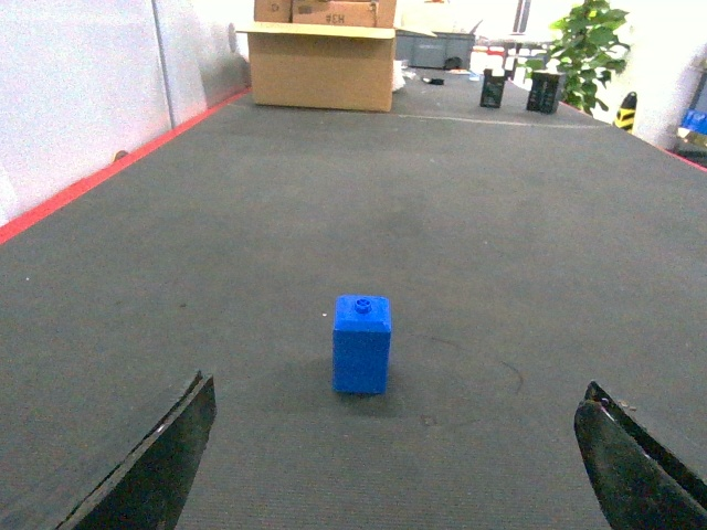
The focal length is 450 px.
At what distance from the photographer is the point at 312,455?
32.4 cm

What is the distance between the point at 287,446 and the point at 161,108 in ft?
3.427

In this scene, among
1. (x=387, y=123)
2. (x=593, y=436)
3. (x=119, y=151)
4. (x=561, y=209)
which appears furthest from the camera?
(x=387, y=123)

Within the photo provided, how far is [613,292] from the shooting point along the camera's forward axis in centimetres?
54.2

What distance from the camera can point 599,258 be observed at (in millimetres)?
618

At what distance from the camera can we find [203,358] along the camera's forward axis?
406mm

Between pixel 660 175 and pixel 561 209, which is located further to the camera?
pixel 660 175

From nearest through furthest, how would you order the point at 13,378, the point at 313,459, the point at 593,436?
the point at 593,436
the point at 313,459
the point at 13,378

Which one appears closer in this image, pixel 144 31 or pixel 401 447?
pixel 401 447

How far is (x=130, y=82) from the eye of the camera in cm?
95.7

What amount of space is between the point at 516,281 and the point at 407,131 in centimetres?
80.3

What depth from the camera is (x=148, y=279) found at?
20.44 inches

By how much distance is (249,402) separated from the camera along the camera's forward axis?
14.32 inches

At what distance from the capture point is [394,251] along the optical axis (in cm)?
60.8

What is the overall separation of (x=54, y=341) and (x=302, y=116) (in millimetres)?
1091

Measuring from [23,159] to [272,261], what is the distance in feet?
1.444

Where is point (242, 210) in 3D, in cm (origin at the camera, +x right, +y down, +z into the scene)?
(-19.4, -10.5, 71.1)

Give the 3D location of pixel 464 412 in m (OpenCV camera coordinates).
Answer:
(0.083, 0.112, 0.363)

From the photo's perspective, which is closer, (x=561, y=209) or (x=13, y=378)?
(x=13, y=378)

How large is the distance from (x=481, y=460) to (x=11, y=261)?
0.588 metres

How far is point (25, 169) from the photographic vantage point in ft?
2.220

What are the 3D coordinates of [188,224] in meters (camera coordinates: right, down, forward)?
(-0.259, -0.076, 0.657)

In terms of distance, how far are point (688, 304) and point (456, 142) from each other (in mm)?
747
